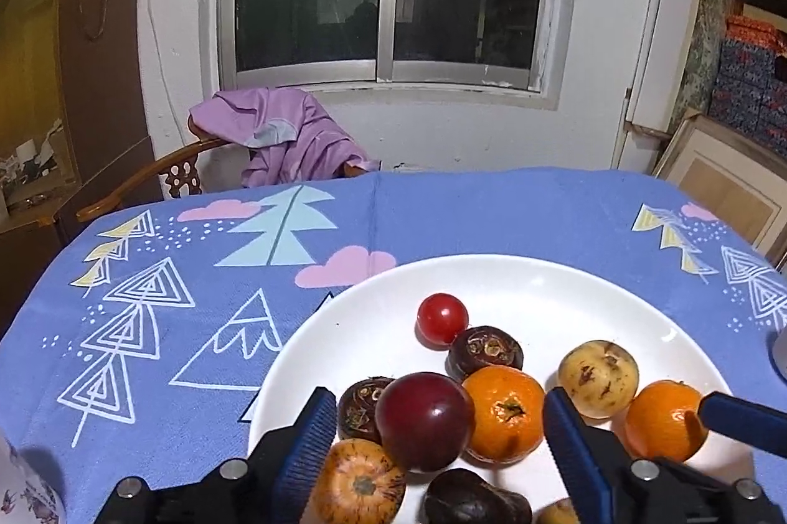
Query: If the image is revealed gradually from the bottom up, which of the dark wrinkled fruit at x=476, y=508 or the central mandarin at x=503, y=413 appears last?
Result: the central mandarin
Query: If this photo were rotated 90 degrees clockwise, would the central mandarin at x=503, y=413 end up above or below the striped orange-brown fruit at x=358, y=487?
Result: below
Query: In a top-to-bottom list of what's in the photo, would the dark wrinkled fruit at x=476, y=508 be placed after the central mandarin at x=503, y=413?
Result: yes
